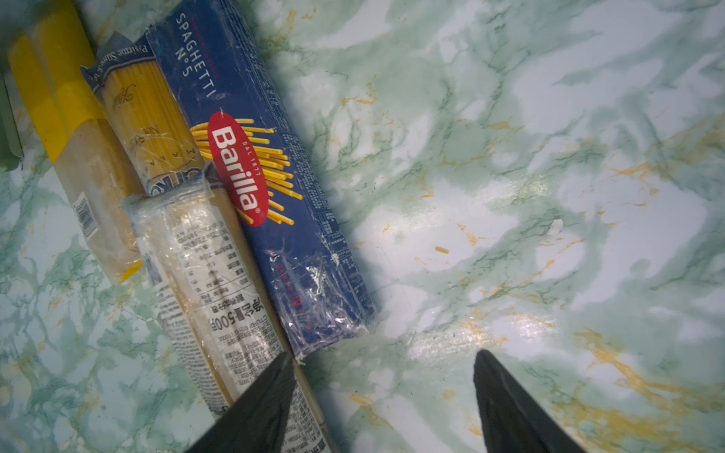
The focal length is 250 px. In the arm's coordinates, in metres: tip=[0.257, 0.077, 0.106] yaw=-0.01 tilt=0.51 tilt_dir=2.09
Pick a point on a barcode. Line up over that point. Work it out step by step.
Barcode: at (155, 274)
Going straight down, the gripper lands at: (415, 288)
Gap right in the picture ~ -0.158 m
Gap up in the picture ~ 0.015 m
Picture right, in the arm's axes = (cos(yaw), sin(yaw)) = (cos(-0.01), sin(-0.01)) = (1.000, -0.010)
Picture up, in the arm's axes = (-sin(yaw), cos(yaw)) = (0.010, 1.000)
Move = gap right * picture right + gap up * picture up = -0.158 * (1.000, -0.010) + 0.015 * (0.010, 1.000) = (-0.158, 0.017) m
Goal = tip + move = (0.257, 0.077) + (-0.158, 0.017) = (0.099, 0.094) m
Distance to move = sqrt((-0.158)**2 + 0.017**2) = 0.159 m
Lined up already (within 0.02 m)? 0.159 >= 0.02, so no
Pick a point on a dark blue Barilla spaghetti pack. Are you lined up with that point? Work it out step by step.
Dark blue Barilla spaghetti pack: at (202, 44)
Going straight down, the gripper lands at: (415, 288)
Gap right in the picture ~ -0.151 m
Gap up in the picture ~ 0.168 m
Picture right, in the arm's axes = (cos(yaw), sin(yaw)) = (cos(-0.01), sin(-0.01)) = (1.000, -0.010)
Picture up, in the arm's axes = (-sin(yaw), cos(yaw)) = (0.010, 1.000)
Move = gap right * picture right + gap up * picture up = -0.151 * (1.000, -0.010) + 0.168 * (0.010, 1.000) = (-0.149, 0.170) m
Goal = tip + move = (0.257, 0.077) + (-0.149, 0.170) = (0.108, 0.247) m
Distance to move = sqrt((-0.149)**2 + 0.170**2) = 0.226 m
Lined up (within 0.02 m)? 0.226 >= 0.02, so no
